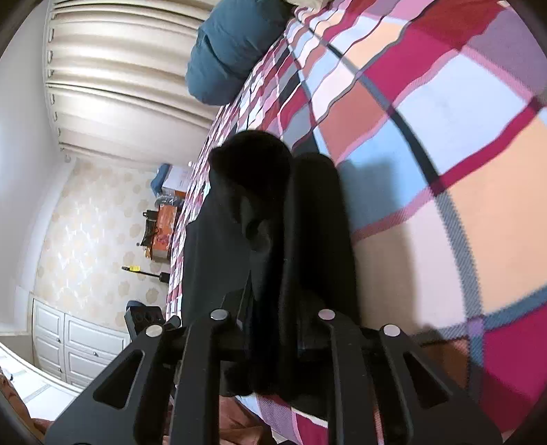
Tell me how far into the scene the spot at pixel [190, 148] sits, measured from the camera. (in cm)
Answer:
183.8
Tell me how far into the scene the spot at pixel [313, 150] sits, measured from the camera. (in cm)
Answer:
17.4
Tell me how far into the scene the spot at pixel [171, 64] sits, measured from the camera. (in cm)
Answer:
111.6
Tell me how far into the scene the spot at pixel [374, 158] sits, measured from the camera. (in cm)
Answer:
10.9
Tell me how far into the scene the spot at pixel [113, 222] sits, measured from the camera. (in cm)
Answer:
192.7
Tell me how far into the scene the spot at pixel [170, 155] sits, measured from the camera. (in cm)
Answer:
193.6
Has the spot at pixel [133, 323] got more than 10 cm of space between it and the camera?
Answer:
yes
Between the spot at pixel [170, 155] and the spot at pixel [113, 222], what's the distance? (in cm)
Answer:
103.4
